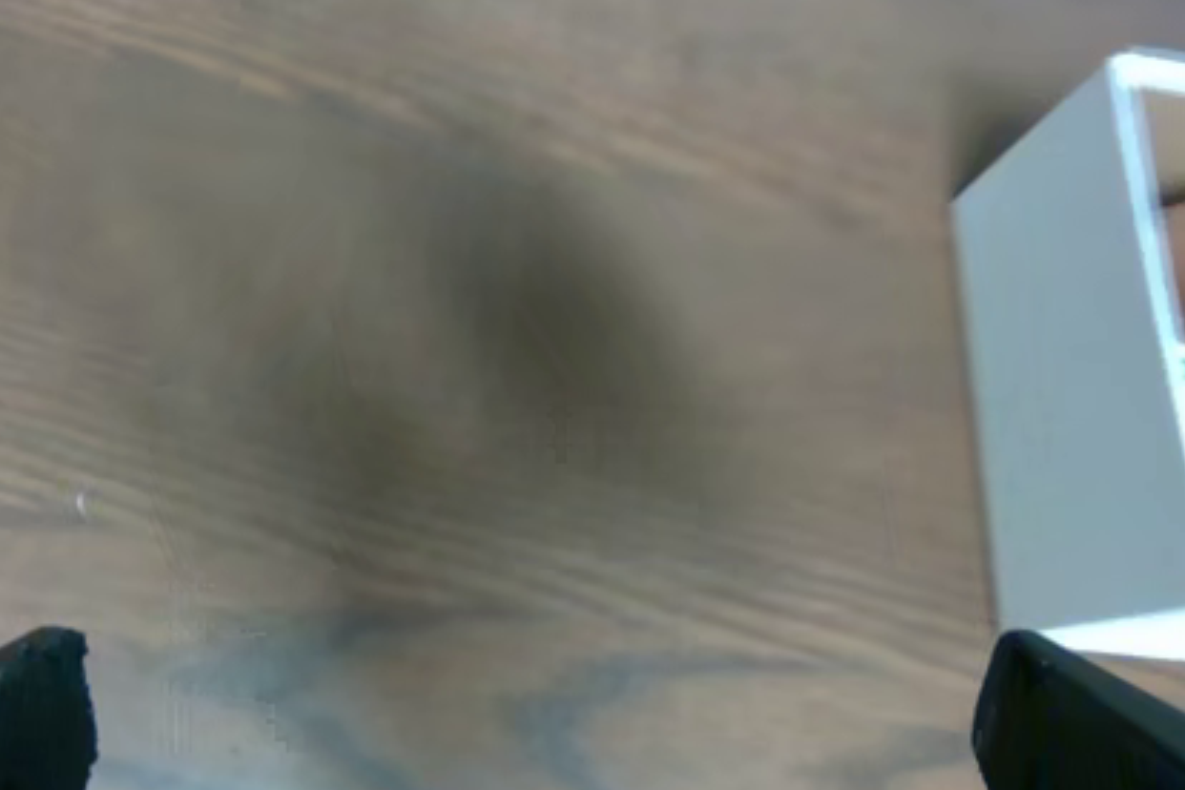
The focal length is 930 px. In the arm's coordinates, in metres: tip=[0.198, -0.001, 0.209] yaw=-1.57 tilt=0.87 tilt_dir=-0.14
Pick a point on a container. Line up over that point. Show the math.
Container: pixel (1060, 382)
Going straight down, the gripper lands at: (411, 727)
Offset right in the image ≈ 0.209 m
Offset up in the image ≈ 0.108 m
Image right, in the arm's axes = (cos(yaw), sin(yaw)) = (cos(-1.57), sin(-1.57)) = (0.001, -1.000)
Image up, in the arm's axes = (-sin(yaw), cos(yaw)) = (1.000, 0.001)
Move = offset right × image right + offset up × image up = 0.209 × (0.001, -1.000) + 0.108 × (1.000, 0.001) = (0.108, -0.209) m
New position = tip + move = (0.198, -0.001) + (0.108, -0.209) = (0.306, -0.210) m
Distance to move = √(0.108² + (-0.209)²) = 0.235 m
Already lined up (within 0.02 m)? 0.235 ≥ 0.02, so no
